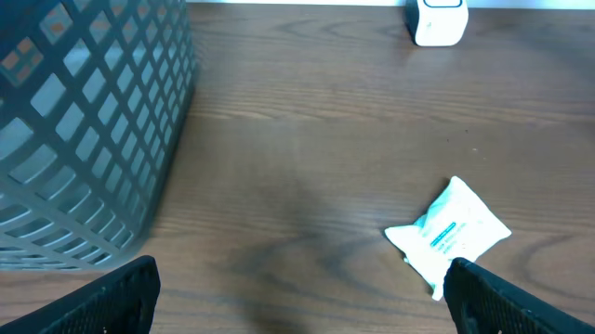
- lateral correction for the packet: right
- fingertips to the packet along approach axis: 19.5 centimeters
